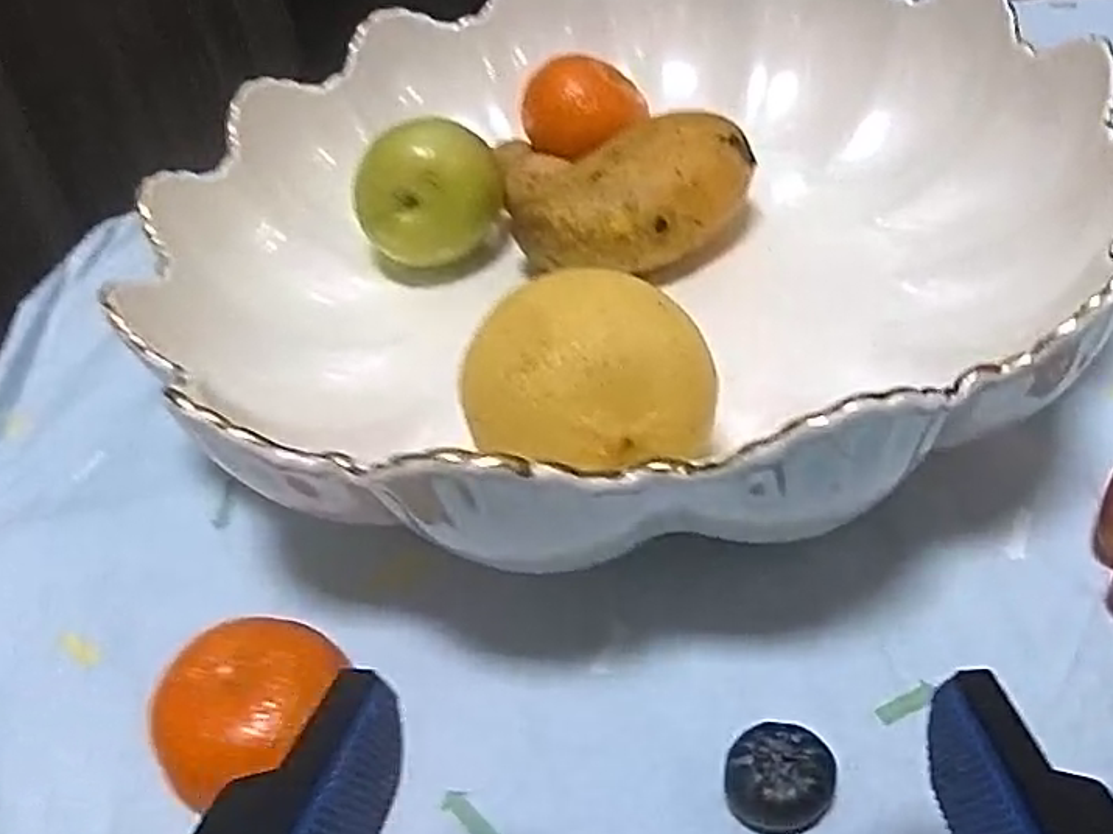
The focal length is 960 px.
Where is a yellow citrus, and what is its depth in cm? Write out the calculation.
Location: (590, 372)
Opposite edges: (459, 371), (716, 371)
Size in pixels = 716 − 459 = 257 px
Actual size ≈ 5.3 cm
Depth = focal length × actual size / size in pixels = 960 × 5.3 / 257 = 19.8 cm
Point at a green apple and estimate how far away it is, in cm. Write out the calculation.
Location: (430, 193)
Opposite edges: (357, 219), (503, 173)
Size in pixels = √((503 − 357)² + (219 − 173)²) = 153 px
Actual size ≈ 4.8 cm
Depth = focal length × actual size / size in pixels = 960 × 4.8 / 153 = 30.1 cm
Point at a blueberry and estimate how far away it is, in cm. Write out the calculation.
Location: (780, 777)
Opposite edges: (724, 780), (836, 780)
Size in pixels = 836 − 724 = 112 px
Actual size ≈ 2.0 cm
Depth = focal length × actual size / size in pixels = 960 × 2.0 / 112 = 17.1 cm
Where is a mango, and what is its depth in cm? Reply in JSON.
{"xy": [637, 193], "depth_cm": 26.6}
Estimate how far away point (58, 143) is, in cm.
47.2
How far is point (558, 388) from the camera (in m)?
0.18
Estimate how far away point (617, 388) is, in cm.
18.5
